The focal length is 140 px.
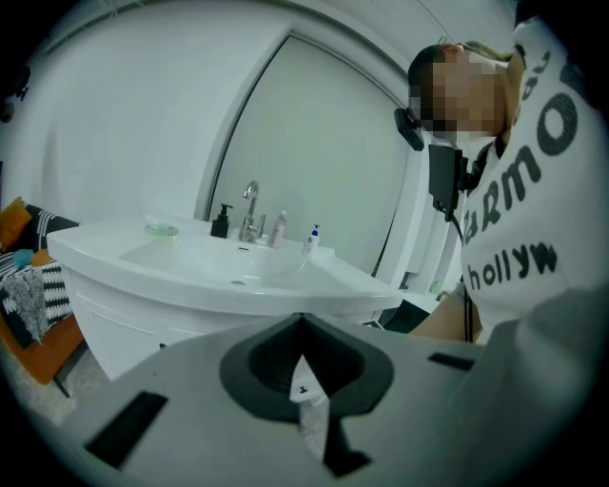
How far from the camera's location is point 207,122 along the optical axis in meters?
0.480

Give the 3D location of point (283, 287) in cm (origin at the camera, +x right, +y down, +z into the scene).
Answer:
(-8.0, 18.2, 57.4)

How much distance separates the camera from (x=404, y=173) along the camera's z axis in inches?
48.35

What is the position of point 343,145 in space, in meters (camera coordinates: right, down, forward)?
(0.301, -0.737, 0.932)

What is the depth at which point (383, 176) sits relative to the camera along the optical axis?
3.729 feet

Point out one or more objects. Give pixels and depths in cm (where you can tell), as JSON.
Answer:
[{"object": "cabinet", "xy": [124, 324]}, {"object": "tap", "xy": [250, 204], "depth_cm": 58.7}]

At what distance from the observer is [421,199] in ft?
3.757

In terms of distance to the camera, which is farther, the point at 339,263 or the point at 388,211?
the point at 388,211

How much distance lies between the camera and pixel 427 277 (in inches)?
63.39

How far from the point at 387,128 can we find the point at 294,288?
1.599 m

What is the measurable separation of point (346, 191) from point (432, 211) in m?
1.549

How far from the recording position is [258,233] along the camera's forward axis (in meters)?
0.593

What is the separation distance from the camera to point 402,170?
1.217 metres

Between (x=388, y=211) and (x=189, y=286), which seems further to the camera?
(x=388, y=211)

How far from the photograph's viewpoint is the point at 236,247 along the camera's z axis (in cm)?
56.1

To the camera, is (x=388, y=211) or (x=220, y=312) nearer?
(x=220, y=312)

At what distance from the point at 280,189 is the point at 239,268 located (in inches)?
21.60

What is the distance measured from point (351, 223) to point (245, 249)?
86.0cm
